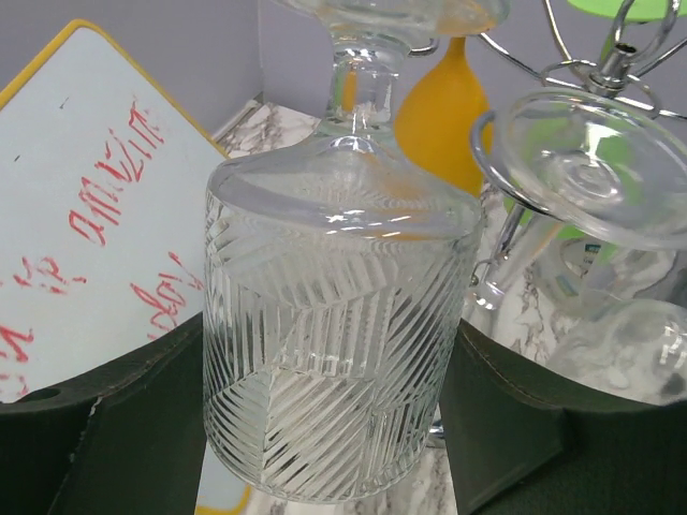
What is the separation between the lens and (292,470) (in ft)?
0.31

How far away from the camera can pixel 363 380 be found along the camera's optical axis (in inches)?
3.49

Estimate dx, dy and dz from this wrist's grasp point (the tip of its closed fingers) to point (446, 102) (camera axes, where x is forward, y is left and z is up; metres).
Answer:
(0.137, -0.074, 0.128)

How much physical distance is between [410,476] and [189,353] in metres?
0.34

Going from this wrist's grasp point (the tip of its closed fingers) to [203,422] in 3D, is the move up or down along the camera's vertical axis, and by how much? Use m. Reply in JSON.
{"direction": "down", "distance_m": 0.026}

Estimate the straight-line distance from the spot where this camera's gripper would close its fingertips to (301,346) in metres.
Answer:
0.06

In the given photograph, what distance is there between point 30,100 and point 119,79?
9.6cm

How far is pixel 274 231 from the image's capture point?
0.270 ft

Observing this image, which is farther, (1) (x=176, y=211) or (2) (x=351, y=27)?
(1) (x=176, y=211)

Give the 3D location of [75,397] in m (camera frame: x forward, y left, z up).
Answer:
(0.072, 0.047, -0.023)

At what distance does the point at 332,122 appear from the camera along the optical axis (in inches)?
3.54

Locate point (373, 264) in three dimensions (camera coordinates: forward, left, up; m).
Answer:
(0.081, -0.005, 0.000)

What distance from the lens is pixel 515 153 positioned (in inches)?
4.88

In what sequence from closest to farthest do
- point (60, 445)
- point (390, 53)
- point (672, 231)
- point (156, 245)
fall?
point (60, 445), point (390, 53), point (672, 231), point (156, 245)

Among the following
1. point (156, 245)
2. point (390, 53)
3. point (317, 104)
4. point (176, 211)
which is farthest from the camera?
point (317, 104)

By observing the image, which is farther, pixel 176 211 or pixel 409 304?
pixel 176 211

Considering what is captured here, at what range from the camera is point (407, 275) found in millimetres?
83

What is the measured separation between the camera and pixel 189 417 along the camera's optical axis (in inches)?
4.38

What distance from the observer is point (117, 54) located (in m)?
0.38

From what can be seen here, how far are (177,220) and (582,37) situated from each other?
1.828 ft

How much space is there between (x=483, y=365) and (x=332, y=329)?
1.37 inches

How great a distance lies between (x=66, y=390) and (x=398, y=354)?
0.07 m

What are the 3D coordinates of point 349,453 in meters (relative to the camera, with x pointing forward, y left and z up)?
(0.093, -0.001, -0.042)

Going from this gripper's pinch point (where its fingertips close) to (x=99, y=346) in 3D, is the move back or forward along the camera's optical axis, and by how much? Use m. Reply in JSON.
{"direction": "forward", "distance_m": 0.122}

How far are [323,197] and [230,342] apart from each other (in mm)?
38

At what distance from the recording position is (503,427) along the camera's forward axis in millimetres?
78

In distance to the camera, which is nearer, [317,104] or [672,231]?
[672,231]
